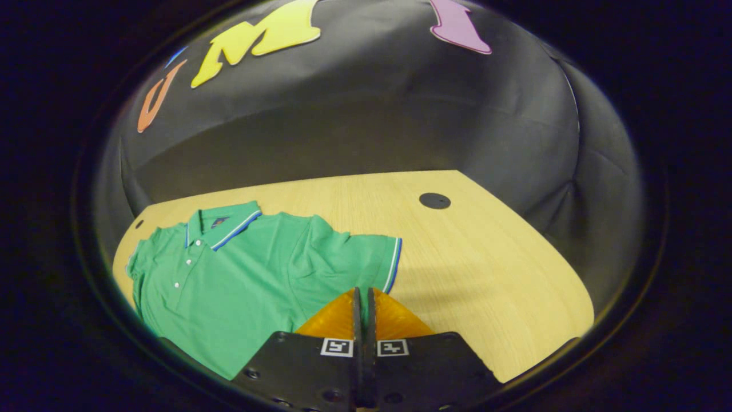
- How long would a straight line from the shirt near (x=240, y=274) to the spot at pixel (x=303, y=337) be? Tell me briefly.
- They're about 6.0 in apart.
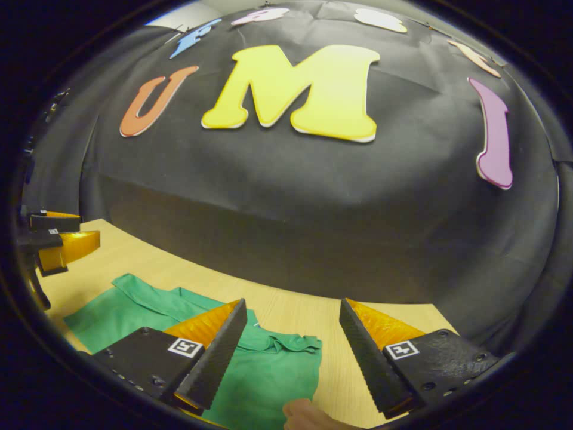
- How long would a straight line from the spot at pixel (x=262, y=298) to the spot at pixel (x=356, y=107) be? Tell me briefly.
- They're about 17.7 in apart.
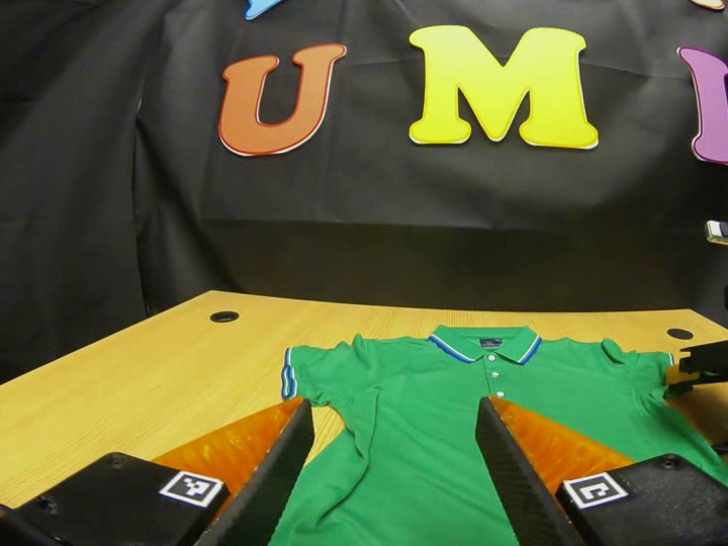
- How long would a straight line from the green polo shirt near (x=416, y=460) to the wooden table near (x=165, y=369) be? Tell me briefly.
- They're about 13.6 in apart.
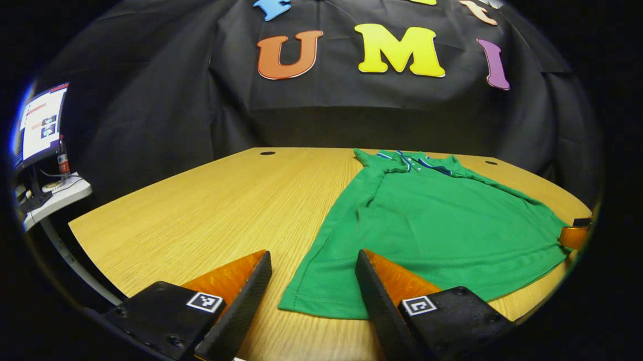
- How long would a straight line from the counter near (x=222, y=216) to the spot at pixel (x=368, y=134) be? Tell me briefly.
- They're about 23.2 in apart.
